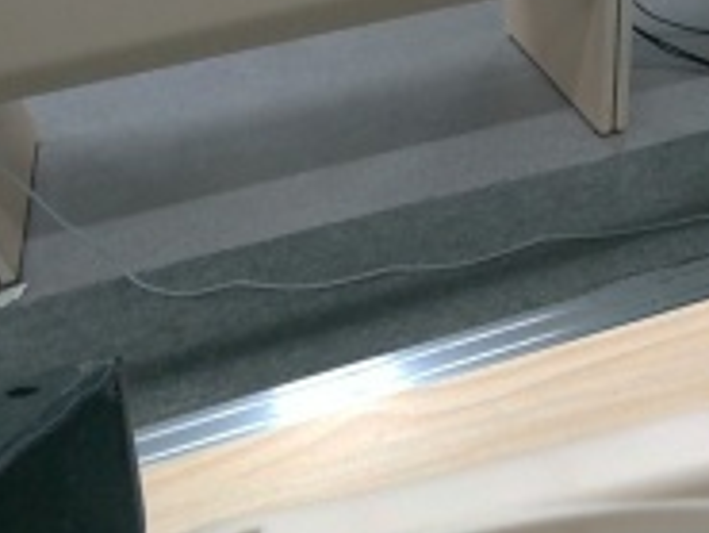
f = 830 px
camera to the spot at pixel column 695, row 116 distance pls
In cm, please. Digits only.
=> 168.6
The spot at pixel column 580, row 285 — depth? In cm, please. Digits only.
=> 135.6
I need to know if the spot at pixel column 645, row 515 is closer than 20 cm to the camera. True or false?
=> True
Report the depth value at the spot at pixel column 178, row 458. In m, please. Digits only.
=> 0.350
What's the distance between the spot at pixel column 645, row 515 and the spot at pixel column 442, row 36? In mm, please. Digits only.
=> 2182
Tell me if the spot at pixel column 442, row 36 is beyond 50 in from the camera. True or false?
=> True
